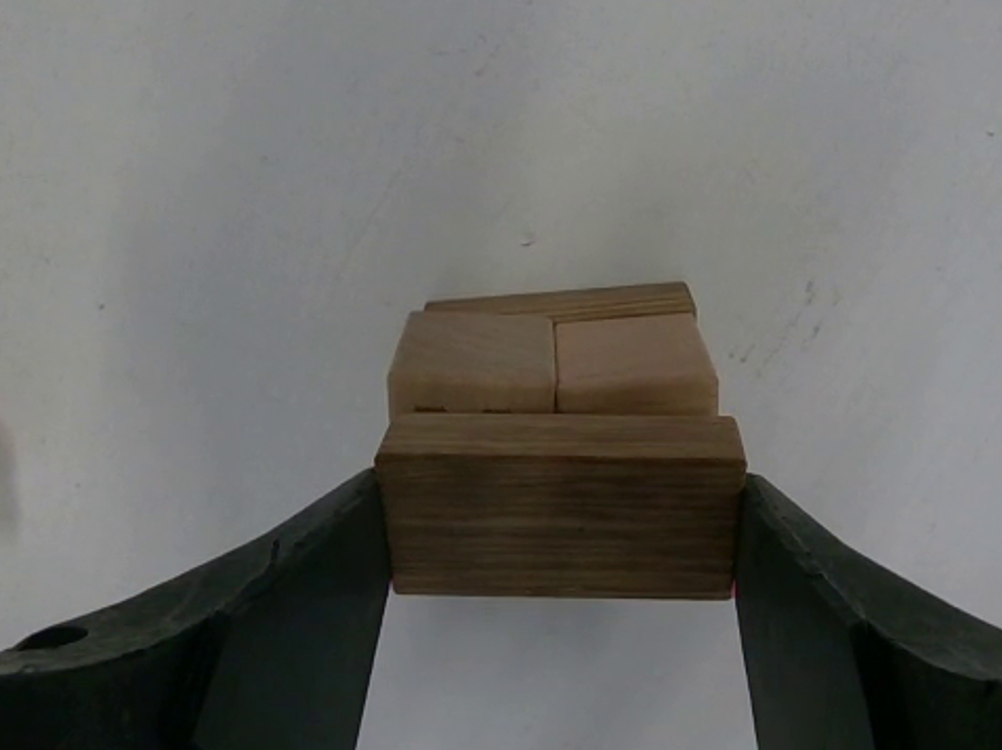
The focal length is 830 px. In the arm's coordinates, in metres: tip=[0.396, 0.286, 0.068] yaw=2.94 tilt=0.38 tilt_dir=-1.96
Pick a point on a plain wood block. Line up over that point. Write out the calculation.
Plain wood block: at (503, 505)
Where the gripper would land: (562, 486)
Error right in the image ≈ -0.010 m
Error up in the image ≈ 0.005 m (as if seen from straight overhead; perspective puts the point's pixel below the landing spot)
Image right, in the arm's axes = (cos(yaw), sin(yaw)) = (cos(2.94), sin(2.94)) = (-0.980, 0.200)
Image up, in the arm's axes = (-sin(yaw), cos(yaw)) = (-0.200, -0.980)
Move = error right * image right + error up * image up = -0.010 * (-0.980, 0.200) + 0.005 * (-0.200, -0.980) = (0.009, -0.007) m
Goal = tip + move = (0.396, 0.286) + (0.009, -0.007) = (0.405, 0.279) m
Distance to move = sqrt(0.009^2 + (-0.007)^2) = 0.011 m
Already lined up (within 0.02 m)? 0.011 < 0.02, so yes
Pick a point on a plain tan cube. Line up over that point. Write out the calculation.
Plain tan cube: at (461, 362)
Where the gripper would land: (562, 486)
Error right in the image ≈ -0.018 m
Error up in the image ≈ 0.018 m
Image right, in the arm's axes = (cos(yaw), sin(yaw)) = (cos(2.94), sin(2.94)) = (-0.980, 0.200)
Image up, in the arm's axes = (-sin(yaw), cos(yaw)) = (-0.200, -0.980)
Move = error right * image right + error up * image up = -0.018 * (-0.980, 0.200) + 0.018 * (-0.200, -0.980) = (0.014, -0.021) m
Goal = tip + move = (0.396, 0.286) + (0.014, -0.021) = (0.410, 0.265) m
Distance to move = sqrt(0.014^2 + (-0.021)^2) = 0.025 m
Already lined up (within 0.02 m)? 0.025 >= 0.02, so no
